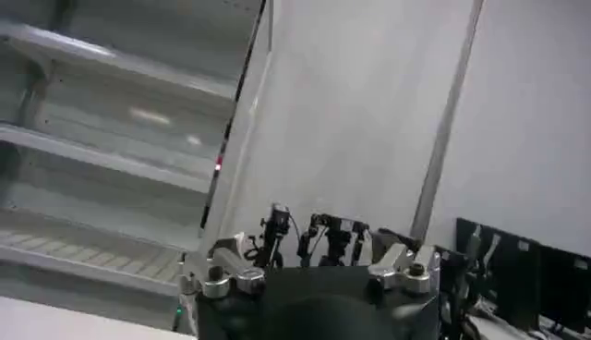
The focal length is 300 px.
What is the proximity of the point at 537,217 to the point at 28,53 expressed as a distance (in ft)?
8.999

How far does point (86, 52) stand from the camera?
1025 millimetres

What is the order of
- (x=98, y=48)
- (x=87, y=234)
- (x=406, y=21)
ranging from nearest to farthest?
(x=98, y=48) → (x=87, y=234) → (x=406, y=21)

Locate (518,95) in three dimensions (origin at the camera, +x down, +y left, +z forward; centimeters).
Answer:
(-47.3, -134.1, 181.3)

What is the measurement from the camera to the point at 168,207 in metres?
1.352

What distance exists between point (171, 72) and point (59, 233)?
0.787 metres

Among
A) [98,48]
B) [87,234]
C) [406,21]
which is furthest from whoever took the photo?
[406,21]

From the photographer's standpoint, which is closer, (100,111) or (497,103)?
(100,111)

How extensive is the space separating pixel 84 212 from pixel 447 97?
195.9cm

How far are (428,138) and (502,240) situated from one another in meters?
0.648

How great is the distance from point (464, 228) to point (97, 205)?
1.917 metres

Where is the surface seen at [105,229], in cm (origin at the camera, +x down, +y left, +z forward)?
(24.9, 85.6, 133.1)

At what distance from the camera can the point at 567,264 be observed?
139.4 centimetres

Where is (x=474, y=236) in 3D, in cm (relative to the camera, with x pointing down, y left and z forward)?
(33.7, -93.9, 159.5)

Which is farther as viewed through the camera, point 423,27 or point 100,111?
point 423,27

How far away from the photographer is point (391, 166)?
170.2 cm

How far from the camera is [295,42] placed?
158.4 centimetres

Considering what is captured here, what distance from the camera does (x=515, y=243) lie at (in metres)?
1.391

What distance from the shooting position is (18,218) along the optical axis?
3.985 ft

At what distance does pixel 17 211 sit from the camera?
1275 mm

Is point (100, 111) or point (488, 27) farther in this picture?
point (488, 27)

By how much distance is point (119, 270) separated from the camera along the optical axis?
1.035m

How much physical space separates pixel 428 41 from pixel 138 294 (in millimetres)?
1969
